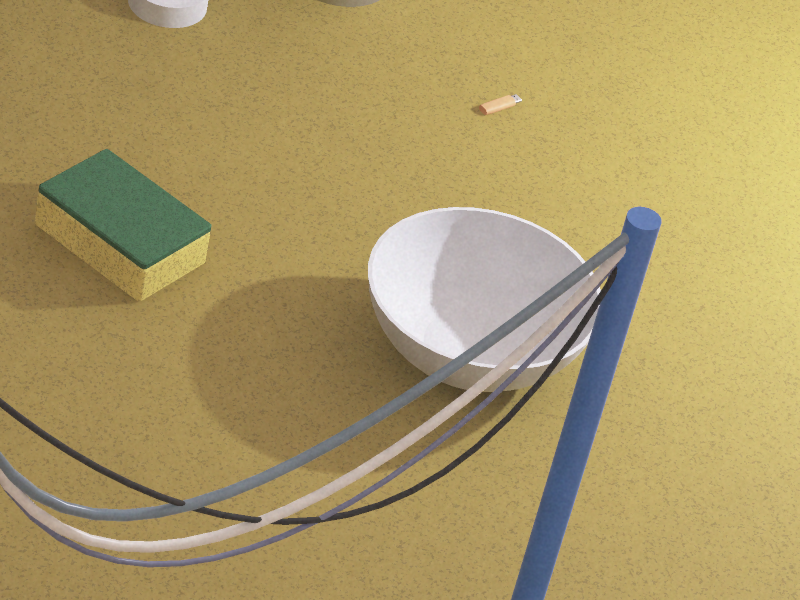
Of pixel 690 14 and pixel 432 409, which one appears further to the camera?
pixel 690 14

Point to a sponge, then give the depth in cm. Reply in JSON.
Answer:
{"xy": [122, 224], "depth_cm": 198.0}

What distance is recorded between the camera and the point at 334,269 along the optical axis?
2040 mm

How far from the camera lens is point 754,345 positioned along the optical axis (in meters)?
2.060

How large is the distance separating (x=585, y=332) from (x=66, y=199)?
365 millimetres

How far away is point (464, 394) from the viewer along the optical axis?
1.507 metres

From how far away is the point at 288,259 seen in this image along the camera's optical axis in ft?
6.690

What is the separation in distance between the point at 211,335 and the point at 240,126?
229mm

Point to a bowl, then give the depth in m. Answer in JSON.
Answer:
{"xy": [472, 291], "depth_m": 2.033}

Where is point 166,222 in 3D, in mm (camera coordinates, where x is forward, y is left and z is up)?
(1990, 159, 53)

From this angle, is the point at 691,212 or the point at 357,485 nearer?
the point at 357,485

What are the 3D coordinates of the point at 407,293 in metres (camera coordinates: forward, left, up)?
(2.011, -0.005, 0.004)

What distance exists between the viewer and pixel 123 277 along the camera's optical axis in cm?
197.6

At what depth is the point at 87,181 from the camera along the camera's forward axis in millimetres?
2007

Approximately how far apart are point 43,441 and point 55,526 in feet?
1.571

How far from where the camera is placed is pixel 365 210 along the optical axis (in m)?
2.094

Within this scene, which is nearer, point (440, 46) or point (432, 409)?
point (432, 409)

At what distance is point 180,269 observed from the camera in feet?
6.548
